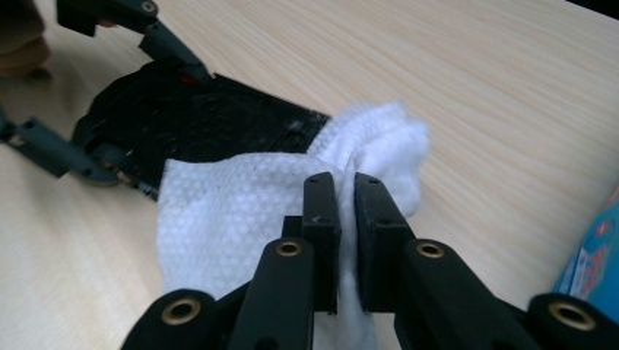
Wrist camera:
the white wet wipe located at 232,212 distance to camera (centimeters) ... 10
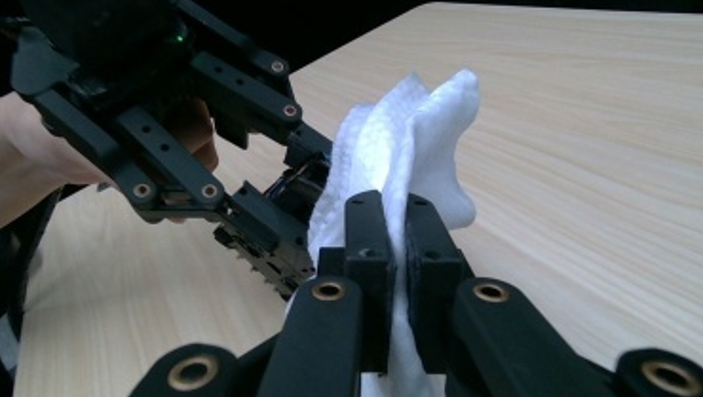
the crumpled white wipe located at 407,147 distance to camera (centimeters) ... 11
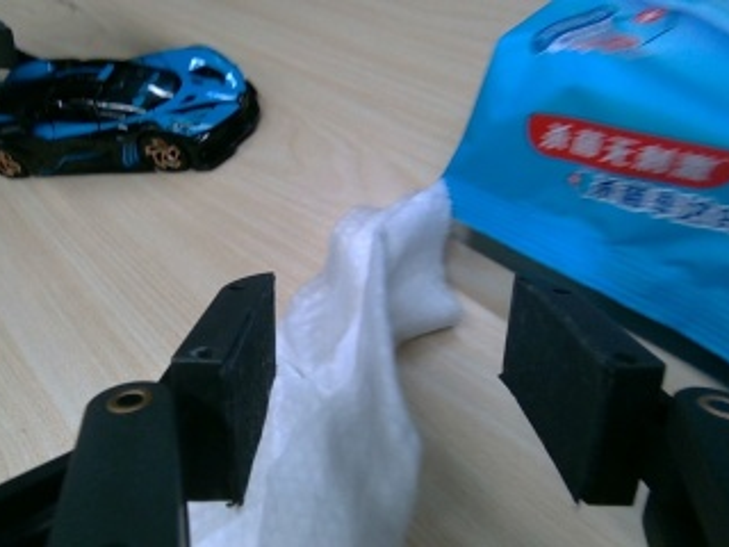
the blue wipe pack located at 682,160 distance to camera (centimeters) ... 11
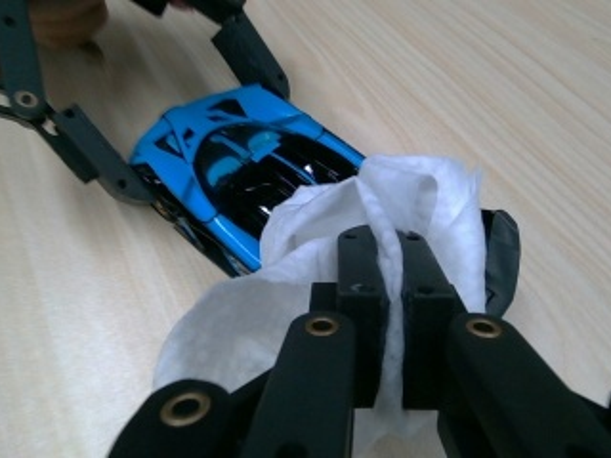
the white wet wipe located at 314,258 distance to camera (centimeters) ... 11
